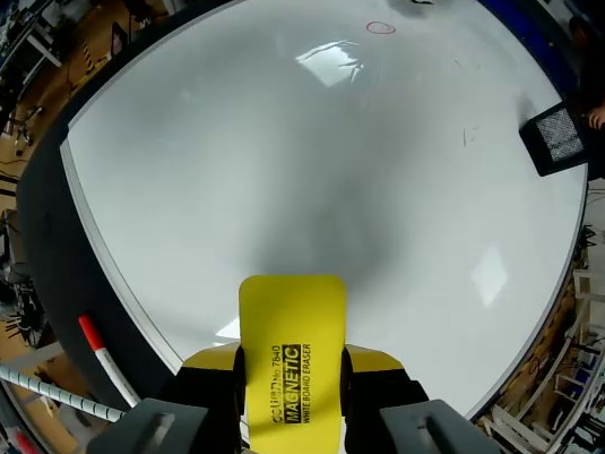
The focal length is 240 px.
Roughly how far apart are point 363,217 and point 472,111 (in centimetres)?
19.4

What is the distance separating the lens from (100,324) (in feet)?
0.505

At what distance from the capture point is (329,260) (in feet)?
0.557

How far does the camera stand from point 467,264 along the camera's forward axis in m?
0.177

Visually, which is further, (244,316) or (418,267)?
(418,267)

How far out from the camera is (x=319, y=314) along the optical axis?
9.5 cm

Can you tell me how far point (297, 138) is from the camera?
0.178m

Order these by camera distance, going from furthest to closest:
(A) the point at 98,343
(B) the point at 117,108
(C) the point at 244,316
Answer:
(B) the point at 117,108 > (A) the point at 98,343 > (C) the point at 244,316

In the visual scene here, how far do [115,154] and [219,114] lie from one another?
0.109 meters

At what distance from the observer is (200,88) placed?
0.178 m

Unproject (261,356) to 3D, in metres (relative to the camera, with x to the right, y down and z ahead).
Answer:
(-0.017, 0.053, 0.088)

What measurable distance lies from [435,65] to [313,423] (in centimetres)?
34.0

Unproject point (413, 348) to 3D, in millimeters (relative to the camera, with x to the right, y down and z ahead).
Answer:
(95, 100, 167)

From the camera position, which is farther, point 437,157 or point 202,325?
point 437,157

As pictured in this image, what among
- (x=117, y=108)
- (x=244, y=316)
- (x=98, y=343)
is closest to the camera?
(x=244, y=316)

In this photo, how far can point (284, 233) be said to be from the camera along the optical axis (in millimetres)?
170

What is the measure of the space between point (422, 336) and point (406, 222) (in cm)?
9.8

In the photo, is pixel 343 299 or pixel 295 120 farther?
pixel 295 120

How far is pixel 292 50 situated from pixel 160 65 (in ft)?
0.468

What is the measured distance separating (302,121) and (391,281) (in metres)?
0.143

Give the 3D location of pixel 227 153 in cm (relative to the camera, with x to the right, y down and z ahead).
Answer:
(-5.7, -5.8, 17.3)

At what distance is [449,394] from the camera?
6.43 inches

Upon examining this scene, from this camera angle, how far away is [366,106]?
0.606 feet
